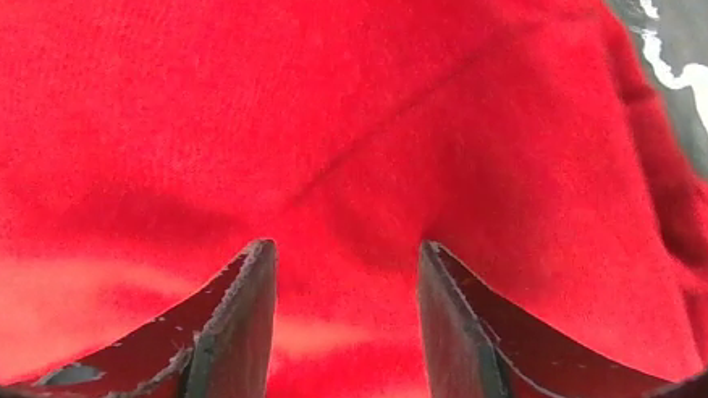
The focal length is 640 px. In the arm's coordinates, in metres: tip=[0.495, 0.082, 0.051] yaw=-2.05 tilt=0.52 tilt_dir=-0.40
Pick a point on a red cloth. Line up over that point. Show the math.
Red cloth: pixel (248, 23)
Where the gripper would land: (346, 231)
Gap right in the picture ≈ -0.024 m
Gap up in the picture ≈ 0.052 m
Picture right, in the arm's axes = (cos(yaw), sin(yaw)) = (cos(-2.05), sin(-2.05)) = (-0.461, -0.887)
Picture up, in the arm's axes = (-sin(yaw), cos(yaw)) = (0.887, -0.461)
Move = gap right × picture right + gap up × picture up = -0.024 × (-0.461, -0.887) + 0.052 × (0.887, -0.461) = (0.057, -0.003) m
New position = tip + move = (0.495, 0.082) + (0.057, -0.003) = (0.552, 0.079) m
Distance to move = √(0.057² + (-0.003)²) = 0.057 m
Lined up before the move (within 0.02 m)? 0.057 ≥ 0.02, so no
